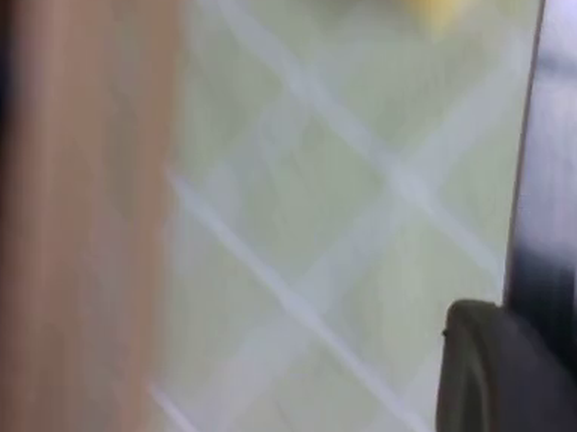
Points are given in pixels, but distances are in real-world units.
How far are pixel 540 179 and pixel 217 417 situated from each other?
0.19 meters

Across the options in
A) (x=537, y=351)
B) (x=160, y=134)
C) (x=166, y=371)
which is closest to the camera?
(x=537, y=351)

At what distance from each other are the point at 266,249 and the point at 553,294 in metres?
0.18

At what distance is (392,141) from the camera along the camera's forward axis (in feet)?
0.93

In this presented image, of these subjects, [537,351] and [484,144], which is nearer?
[537,351]

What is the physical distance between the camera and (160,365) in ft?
0.86

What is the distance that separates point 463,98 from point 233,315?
0.317 ft

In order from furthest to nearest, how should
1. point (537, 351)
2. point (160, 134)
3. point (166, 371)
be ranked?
point (166, 371), point (160, 134), point (537, 351)

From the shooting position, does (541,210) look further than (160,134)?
No

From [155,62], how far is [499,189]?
0.368ft

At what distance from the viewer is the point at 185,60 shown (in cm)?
28.5

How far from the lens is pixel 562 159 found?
10.9 centimetres

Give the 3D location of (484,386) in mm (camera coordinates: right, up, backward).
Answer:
(18, -16, -89)

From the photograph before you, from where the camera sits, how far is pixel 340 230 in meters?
0.28

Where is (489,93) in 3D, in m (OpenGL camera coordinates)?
(0.060, 0.037, -0.281)

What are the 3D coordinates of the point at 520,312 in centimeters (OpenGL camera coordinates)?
(2.7, -1.1, -11.1)

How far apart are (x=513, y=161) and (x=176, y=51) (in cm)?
10.5

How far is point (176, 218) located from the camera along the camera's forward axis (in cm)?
27.5

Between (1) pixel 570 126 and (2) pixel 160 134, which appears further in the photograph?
(2) pixel 160 134

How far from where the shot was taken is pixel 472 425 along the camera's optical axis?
0.08 metres

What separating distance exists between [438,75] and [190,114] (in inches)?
3.04

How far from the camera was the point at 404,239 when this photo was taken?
28.0cm

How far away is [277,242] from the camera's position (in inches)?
11.17
